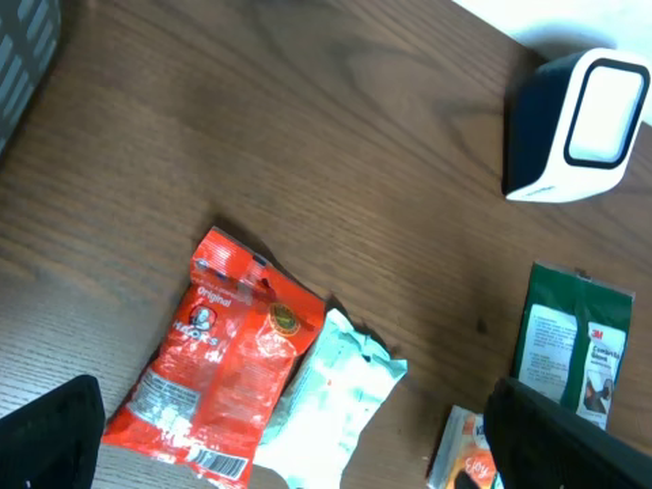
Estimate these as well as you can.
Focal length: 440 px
1. what is the distance from camera to the spot at pixel column 545, row 357 minus the distance to the spot at pixel column 303, row 364
A: 5.0 centimetres
B: 10.4 centimetres
B
2. Estimate the true distance between the spot at pixel column 3, row 268 and the spot at pixel column 303, row 364.
A: 10.1 centimetres
B: 22.0 centimetres
B
3. hey which is further back, the spot at pixel column 242, row 147 or the spot at pixel column 3, row 268
A: the spot at pixel column 3, row 268
B: the spot at pixel column 242, row 147
B
4. distance camera the spot at pixel column 451, row 125
A: 20.9 centimetres
B: 41.6 centimetres
B
